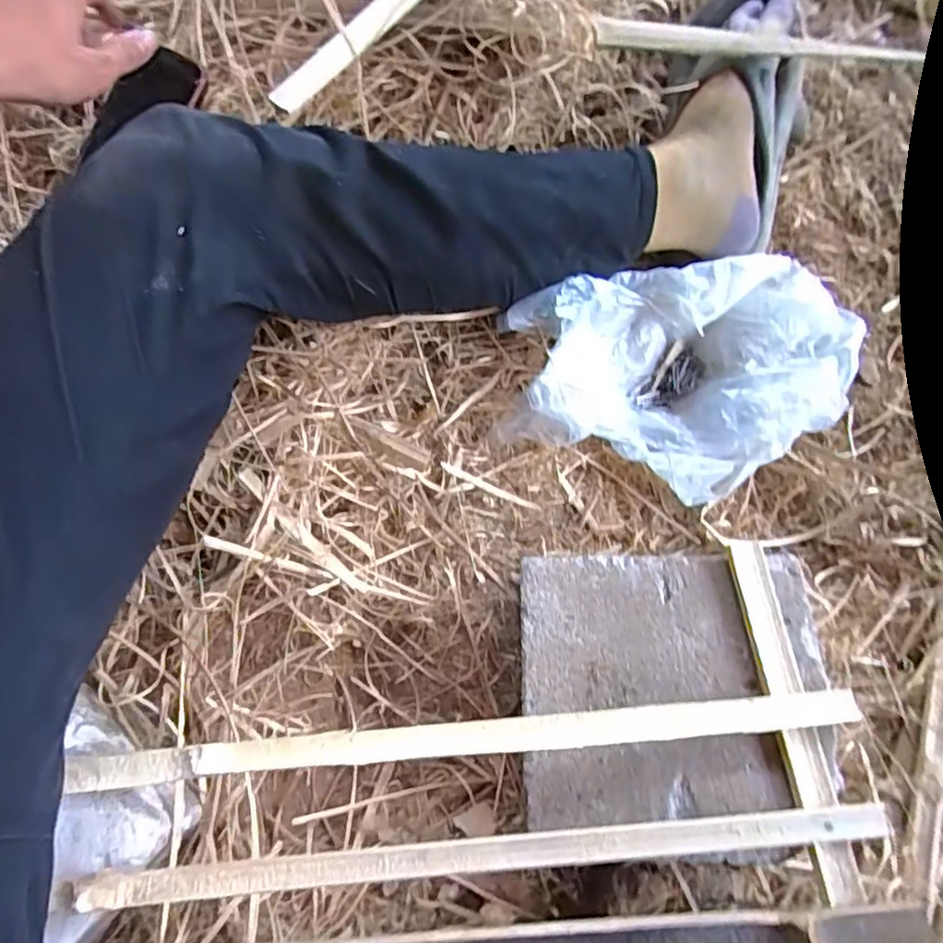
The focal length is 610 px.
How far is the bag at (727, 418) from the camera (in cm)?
54.1
